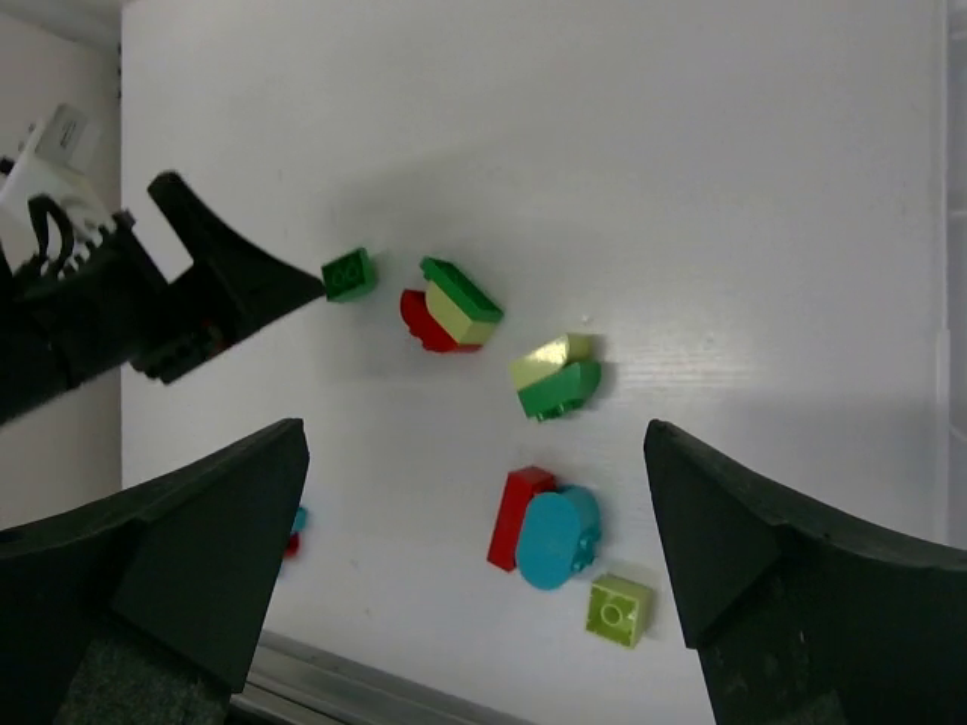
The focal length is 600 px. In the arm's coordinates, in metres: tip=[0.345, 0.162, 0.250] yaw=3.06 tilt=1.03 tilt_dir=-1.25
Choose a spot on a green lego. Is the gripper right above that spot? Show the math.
Green lego: at (348, 275)
Where the gripper would land: (712, 405)
Error right in the image ~ -0.274 m
Error up in the image ~ 0.099 m
Image right, in the arm's axes = (cos(yaw), sin(yaw)) = (cos(3.06), sin(3.06)) = (-0.997, 0.082)
Image up, in the arm's axes = (-sin(yaw), cos(yaw)) = (-0.082, -0.997)
Move = error right * image right + error up * image up = -0.274 * (-0.997, 0.082) + 0.099 * (-0.082, -0.997) = (0.265, -0.121) m
Target = tip + move = (0.345, 0.162) + (0.265, -0.121) = (0.610, 0.041) m
Distance to move = sqrt(0.265**2 + (-0.121)**2) = 0.291 m
Lined up (within 0.02 m)? 0.291 >= 0.02, so no
